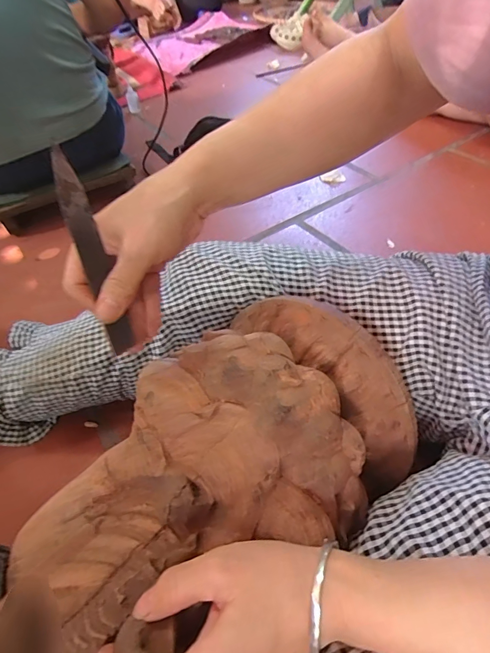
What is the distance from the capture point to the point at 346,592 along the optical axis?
0.688 ft

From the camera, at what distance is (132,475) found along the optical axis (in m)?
0.31

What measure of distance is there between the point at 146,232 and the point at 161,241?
13mm

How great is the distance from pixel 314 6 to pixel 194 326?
2570 millimetres

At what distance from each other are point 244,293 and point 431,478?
0.24 m

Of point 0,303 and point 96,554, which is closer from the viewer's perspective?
point 96,554

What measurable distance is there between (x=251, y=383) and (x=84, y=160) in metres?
0.70

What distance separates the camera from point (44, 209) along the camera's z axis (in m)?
0.79

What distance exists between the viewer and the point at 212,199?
298mm

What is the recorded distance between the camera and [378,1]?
1.49 meters

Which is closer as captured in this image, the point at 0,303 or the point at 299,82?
the point at 299,82

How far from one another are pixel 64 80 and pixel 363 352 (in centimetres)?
69.9

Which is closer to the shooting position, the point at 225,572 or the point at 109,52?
the point at 225,572

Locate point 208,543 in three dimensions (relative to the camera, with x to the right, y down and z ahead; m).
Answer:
(-0.027, 0.158, 0.286)

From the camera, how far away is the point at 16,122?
2.203 feet

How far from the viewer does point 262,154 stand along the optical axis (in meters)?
0.30

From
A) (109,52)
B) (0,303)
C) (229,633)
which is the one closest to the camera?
(229,633)

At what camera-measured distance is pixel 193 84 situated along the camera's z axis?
54.22 inches

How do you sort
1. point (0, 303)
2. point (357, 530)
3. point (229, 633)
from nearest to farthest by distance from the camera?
point (229, 633)
point (357, 530)
point (0, 303)

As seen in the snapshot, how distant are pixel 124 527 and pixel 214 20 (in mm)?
2250

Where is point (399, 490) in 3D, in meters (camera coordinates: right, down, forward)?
(0.124, 0.131, 0.316)

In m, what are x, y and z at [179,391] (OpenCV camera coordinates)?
(-0.050, 0.050, 0.305)

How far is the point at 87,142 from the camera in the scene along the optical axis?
0.77 m
